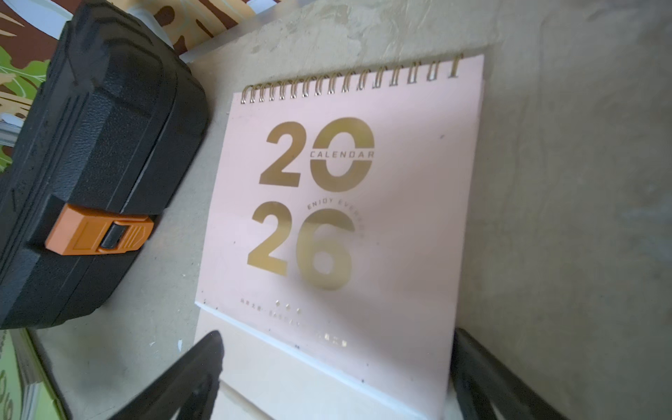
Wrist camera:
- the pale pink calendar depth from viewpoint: 12.3 centimetres
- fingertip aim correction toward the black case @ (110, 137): left: 14.7 centimetres and up: 5.9 centimetres
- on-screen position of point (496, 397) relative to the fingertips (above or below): below
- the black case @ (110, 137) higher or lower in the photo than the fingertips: higher
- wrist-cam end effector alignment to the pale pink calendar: right: 0.0 centimetres and up: 2.8 centimetres
